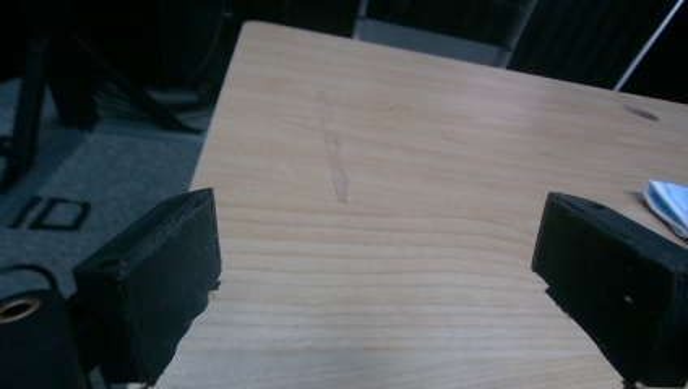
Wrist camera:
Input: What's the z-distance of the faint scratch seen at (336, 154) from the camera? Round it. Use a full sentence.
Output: Looking through the camera, the faint scratch seen at (336, 154) is about 9 in away.
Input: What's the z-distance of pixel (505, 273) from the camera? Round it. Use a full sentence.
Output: Looking through the camera, pixel (505, 273) is about 7 in away.
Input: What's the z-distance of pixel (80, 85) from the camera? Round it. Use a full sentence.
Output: Looking through the camera, pixel (80, 85) is about 41 in away.
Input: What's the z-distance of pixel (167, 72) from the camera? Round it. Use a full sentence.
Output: Looking through the camera, pixel (167, 72) is about 51 in away.
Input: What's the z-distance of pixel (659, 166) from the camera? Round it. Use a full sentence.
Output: Looking through the camera, pixel (659, 166) is about 14 in away.
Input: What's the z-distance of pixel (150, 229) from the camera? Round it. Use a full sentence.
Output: Looking through the camera, pixel (150, 229) is about 3 in away.
